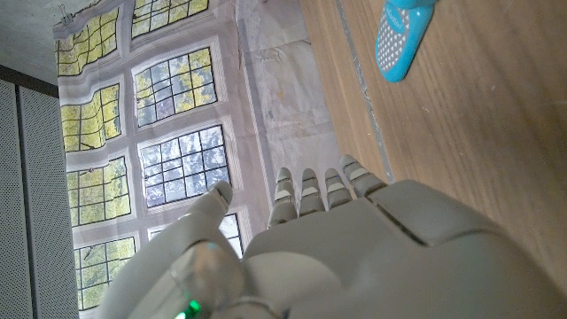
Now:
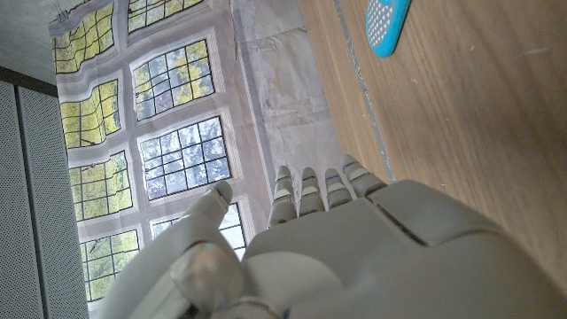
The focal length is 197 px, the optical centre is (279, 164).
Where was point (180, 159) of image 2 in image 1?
[179, 167]
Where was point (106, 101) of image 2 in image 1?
[107, 105]
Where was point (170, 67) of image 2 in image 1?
[173, 74]
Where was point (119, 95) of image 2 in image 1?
[120, 100]
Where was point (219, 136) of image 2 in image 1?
[220, 144]
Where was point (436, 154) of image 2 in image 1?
[447, 186]
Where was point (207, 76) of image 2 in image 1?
[210, 84]
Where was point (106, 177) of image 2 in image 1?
[104, 182]
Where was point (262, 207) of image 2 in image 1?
[261, 219]
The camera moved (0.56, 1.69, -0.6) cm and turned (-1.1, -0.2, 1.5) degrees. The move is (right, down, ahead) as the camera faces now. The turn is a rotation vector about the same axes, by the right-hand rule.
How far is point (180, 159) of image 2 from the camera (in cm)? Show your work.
Match in image 1: (179, 167)
Lens distortion: small
With the camera's turn undone = (179, 167) rotated by (1.1, 0.2, -1.5) degrees = (180, 166)
Parallax in y = 166 − 159 = 7 px, too small to triangulate
Estimated depth ≈ 56.5 cm
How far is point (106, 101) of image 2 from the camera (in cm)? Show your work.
Match in image 1: (107, 105)
Lens distortion: small
With the camera's turn undone = (107, 105) rotated by (1.1, 0.2, -1.5) degrees = (106, 106)
Parallax in y = 106 − 101 = 5 px, too small to triangulate
Estimated depth ≈ 64.2 cm
